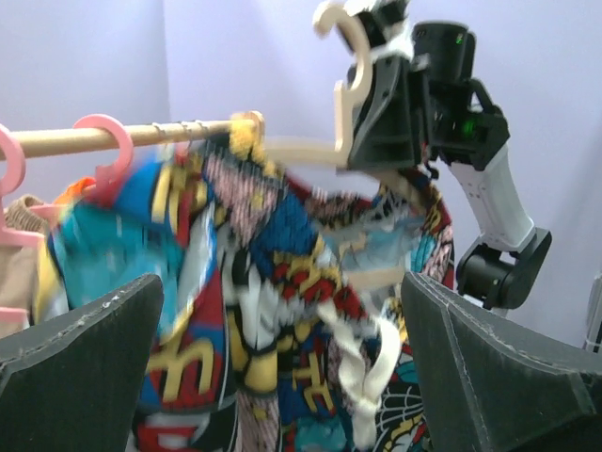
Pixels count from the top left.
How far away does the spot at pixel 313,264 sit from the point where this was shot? 25.2 cm
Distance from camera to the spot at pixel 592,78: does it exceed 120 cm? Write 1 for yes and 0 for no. 0
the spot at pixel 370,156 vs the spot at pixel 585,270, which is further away The spot at pixel 585,270
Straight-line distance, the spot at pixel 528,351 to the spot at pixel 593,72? 84.3 cm
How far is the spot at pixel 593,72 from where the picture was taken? 70.8 cm
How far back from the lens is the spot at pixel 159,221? 19.1 cm
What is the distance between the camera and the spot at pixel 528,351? 7.6 cm
